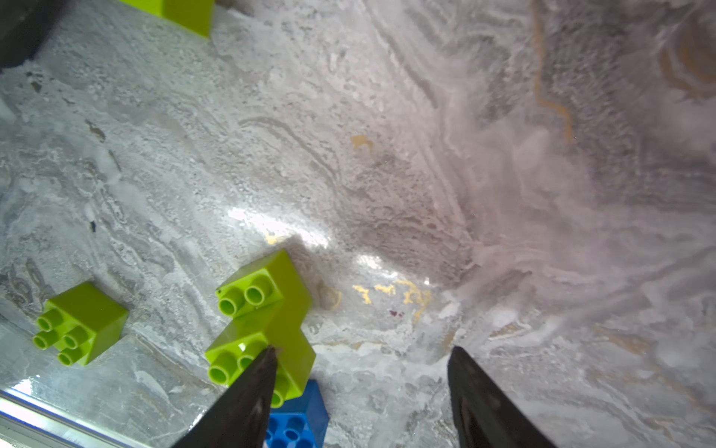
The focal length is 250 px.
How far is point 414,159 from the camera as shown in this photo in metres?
0.106

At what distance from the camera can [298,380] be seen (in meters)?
0.110

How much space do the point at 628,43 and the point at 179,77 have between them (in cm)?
17.2

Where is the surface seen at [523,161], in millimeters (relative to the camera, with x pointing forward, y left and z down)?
(100, -65, -21)

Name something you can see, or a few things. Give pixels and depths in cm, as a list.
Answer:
- single lime green brick [78,322]: 14.1 cm
- blue brick [298,423]: 13.7 cm

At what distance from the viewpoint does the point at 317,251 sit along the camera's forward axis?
0.413ft

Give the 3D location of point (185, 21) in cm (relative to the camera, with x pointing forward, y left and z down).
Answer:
(7.5, 5.2, -5.5)

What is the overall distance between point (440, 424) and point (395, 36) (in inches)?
7.37

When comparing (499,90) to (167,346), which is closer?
(499,90)

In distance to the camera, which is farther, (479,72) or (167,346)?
(167,346)

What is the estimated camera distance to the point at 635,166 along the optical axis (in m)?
0.094

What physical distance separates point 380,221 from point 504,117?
6.2 cm

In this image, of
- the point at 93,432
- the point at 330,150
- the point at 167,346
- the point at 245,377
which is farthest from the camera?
the point at 93,432

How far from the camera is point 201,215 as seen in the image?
0.130 meters

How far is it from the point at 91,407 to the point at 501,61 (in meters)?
0.344

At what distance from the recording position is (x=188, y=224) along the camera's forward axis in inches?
5.24

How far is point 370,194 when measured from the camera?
113 millimetres

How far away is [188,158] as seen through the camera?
122 mm
